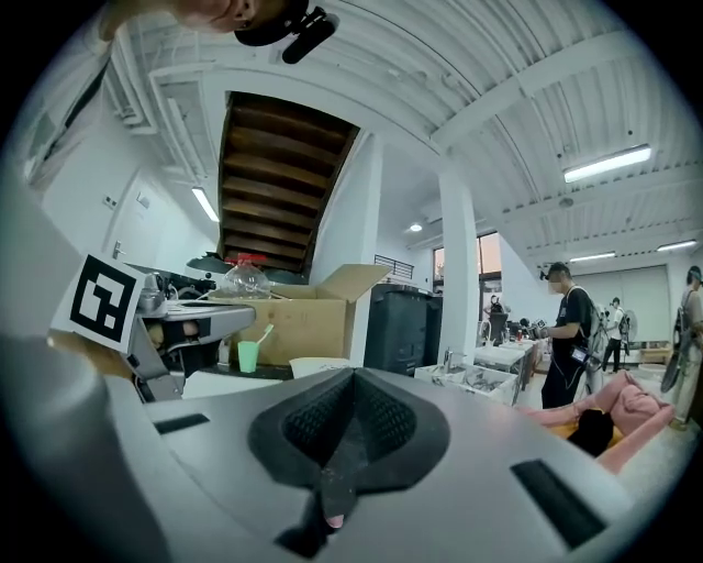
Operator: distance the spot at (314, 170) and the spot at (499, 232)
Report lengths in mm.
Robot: About 3234 mm.
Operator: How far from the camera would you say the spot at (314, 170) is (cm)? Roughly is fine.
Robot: Roughly 160 cm from the viewpoint.
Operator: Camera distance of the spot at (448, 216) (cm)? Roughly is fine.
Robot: I'd say 142 cm.
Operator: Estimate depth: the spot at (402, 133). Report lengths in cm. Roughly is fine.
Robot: It's about 114 cm away.
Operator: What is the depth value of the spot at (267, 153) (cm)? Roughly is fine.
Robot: Roughly 132 cm from the viewpoint.
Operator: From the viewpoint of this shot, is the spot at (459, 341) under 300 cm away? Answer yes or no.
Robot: yes
